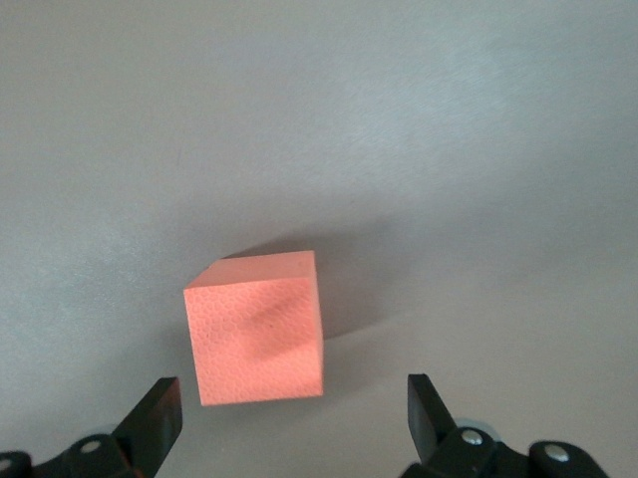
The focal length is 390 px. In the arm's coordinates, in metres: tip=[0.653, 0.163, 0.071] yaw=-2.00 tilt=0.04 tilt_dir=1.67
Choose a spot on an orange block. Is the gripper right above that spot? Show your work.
Orange block: pixel (251, 306)
Where the gripper would land: (298, 365)
Error right in the picture ≈ -0.021 m
Error up in the picture ≈ 0.029 m
Picture right, in the arm's axes = (cos(yaw), sin(yaw)) = (cos(-2.00), sin(-2.00)) = (-0.416, -0.909)
Picture up, in the arm's axes = (-sin(yaw), cos(yaw)) = (0.909, -0.416)
Move = error right × picture right + error up × picture up = -0.021 × (-0.416, -0.909) + 0.029 × (0.909, -0.416) = (0.035, 0.007) m
Target = tip + move = (0.653, 0.163) + (0.035, 0.007) = (0.688, 0.170) m
Length of the move = √(0.035² + 0.007²) = 0.036 m
Lined up (within 0.02 m)? 0.036 ≥ 0.02, so no
